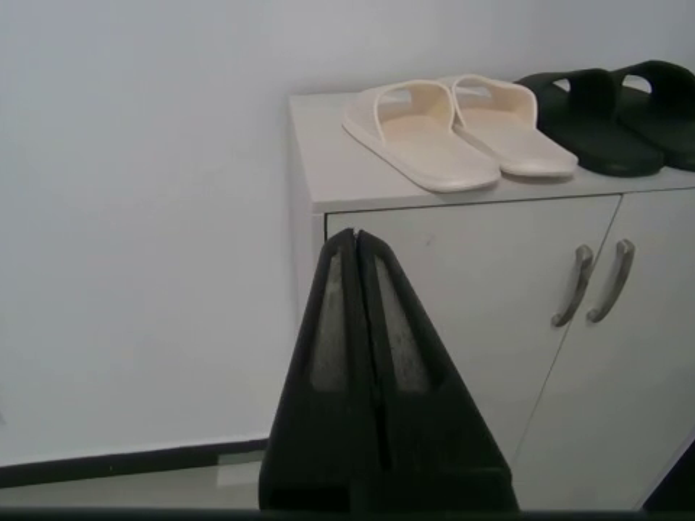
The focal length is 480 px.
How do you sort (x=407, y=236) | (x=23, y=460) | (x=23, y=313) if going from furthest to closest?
(x=23, y=460)
(x=23, y=313)
(x=407, y=236)

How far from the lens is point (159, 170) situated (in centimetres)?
56.4

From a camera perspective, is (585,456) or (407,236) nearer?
(407,236)

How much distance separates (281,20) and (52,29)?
9.37 inches

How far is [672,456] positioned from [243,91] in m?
0.730

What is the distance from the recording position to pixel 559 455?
1.991 feet

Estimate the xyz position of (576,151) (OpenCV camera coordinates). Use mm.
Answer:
(184, -88, 390)

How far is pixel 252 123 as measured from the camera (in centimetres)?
55.7

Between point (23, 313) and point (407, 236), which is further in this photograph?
point (23, 313)

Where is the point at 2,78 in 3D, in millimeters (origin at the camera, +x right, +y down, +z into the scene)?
(-372, -196, 481)

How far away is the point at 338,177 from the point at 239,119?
0.260 meters

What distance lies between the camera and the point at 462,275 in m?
0.386

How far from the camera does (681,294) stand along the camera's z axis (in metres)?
0.457

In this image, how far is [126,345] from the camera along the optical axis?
2.289 feet

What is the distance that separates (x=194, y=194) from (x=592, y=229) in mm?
444

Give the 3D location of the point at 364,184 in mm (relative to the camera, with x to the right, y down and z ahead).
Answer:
(11, -55, 339)

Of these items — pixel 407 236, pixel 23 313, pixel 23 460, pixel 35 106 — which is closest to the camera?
pixel 407 236

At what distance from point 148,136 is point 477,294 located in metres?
0.410

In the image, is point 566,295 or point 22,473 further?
point 22,473

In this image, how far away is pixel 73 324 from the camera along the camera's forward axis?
657mm

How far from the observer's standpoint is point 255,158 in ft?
1.899

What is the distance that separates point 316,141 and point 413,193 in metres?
0.116

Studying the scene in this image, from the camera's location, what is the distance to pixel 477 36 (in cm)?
56.0
